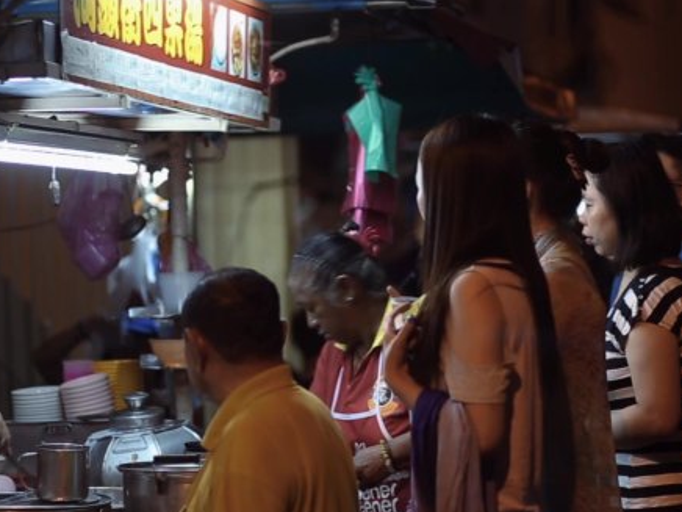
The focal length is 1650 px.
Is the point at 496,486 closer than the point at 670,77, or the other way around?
the point at 496,486

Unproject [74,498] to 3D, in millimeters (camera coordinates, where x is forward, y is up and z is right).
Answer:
(5210, -766, -842)

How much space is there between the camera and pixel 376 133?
7.91m

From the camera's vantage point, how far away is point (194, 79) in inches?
232

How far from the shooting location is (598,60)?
2466 cm

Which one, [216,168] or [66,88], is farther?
[216,168]

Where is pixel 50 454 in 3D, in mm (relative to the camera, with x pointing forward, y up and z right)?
(5231, -630, -920)

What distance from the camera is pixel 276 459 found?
3.76 meters

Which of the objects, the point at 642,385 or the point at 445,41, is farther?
the point at 445,41

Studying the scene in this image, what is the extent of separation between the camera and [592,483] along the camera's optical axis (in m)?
4.40

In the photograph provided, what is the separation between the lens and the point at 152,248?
28.5ft

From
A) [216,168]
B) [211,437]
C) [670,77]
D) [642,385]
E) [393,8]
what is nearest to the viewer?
[211,437]

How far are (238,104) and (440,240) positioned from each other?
90.8 inches

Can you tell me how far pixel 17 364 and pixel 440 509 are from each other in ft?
18.7

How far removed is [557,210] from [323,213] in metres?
8.68

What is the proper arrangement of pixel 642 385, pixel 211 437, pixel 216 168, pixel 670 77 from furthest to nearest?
pixel 670 77 → pixel 216 168 → pixel 642 385 → pixel 211 437

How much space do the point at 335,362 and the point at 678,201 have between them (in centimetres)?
126

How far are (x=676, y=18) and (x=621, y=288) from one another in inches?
857

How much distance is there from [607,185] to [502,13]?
1665cm

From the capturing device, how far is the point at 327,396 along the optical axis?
221 inches

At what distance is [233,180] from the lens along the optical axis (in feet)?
40.6

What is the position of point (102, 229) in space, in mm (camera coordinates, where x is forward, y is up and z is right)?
(7464, 120, -1080)

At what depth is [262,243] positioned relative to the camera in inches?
489
